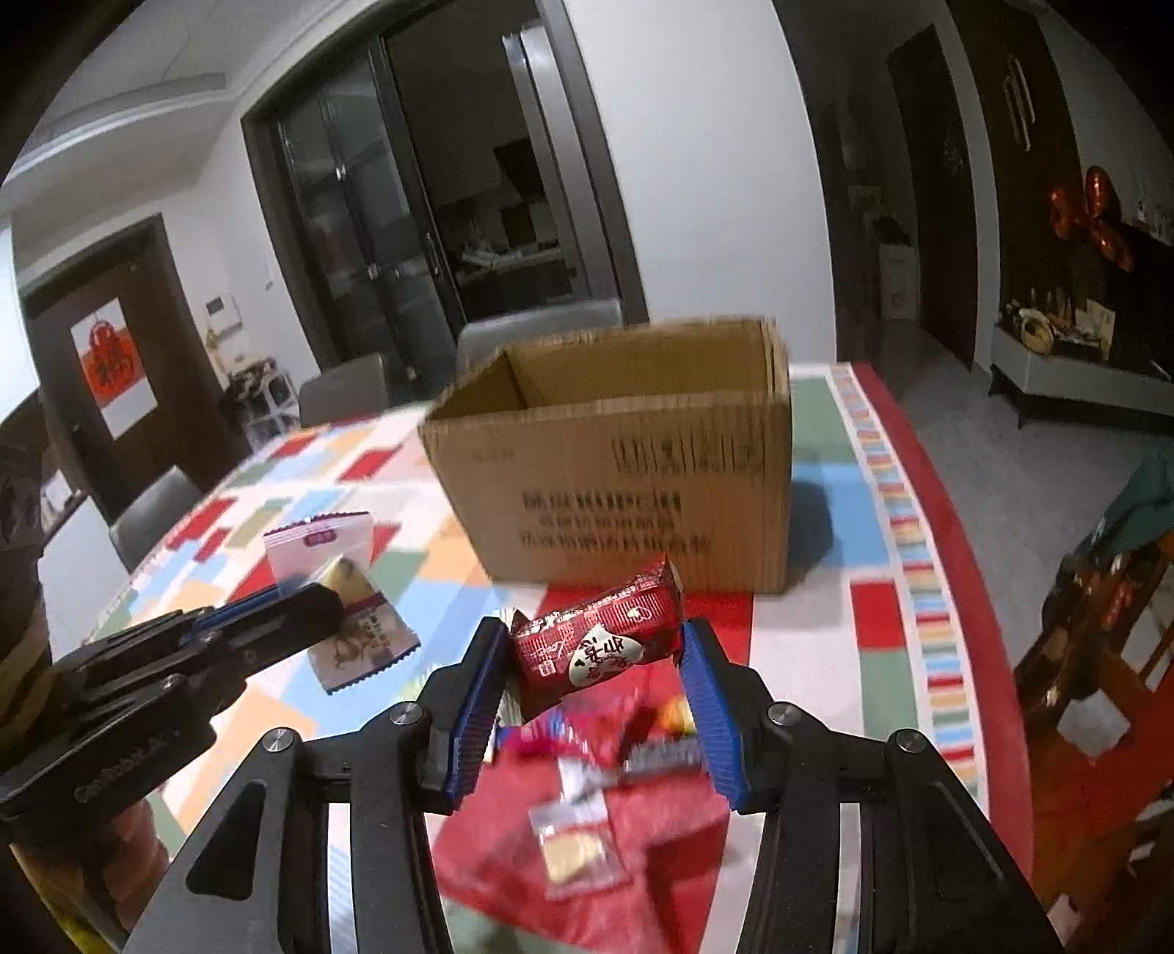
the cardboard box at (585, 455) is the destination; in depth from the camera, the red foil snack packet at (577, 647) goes farther
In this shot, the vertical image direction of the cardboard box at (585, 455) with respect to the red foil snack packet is up.
